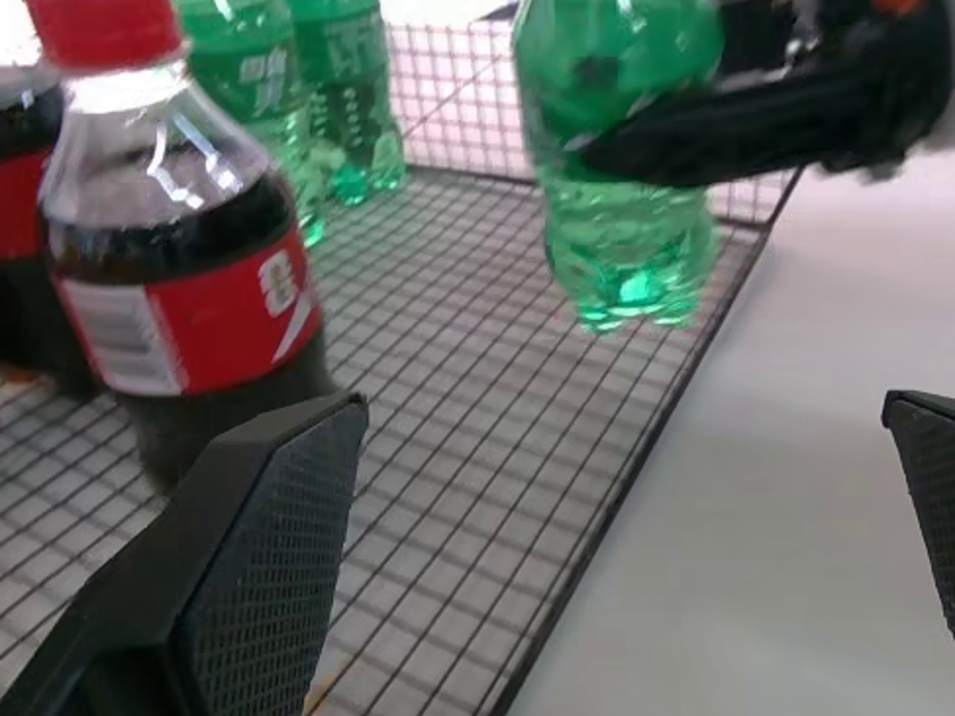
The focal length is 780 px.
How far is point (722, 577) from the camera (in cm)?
22.3
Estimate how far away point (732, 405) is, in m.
0.28
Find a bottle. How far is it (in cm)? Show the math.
Location: (177, 255)
Edge pixels: (50, 257), (272, 162)
Span in the image = sqrt((272 - 50)^2 + (257 - 162)^2) = 241 px
Physical span: about 5.6 cm
Depth = focal length * physical span / span in the image = 780 * 5.6 / 241 = 18.1 cm
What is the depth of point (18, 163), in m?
0.24
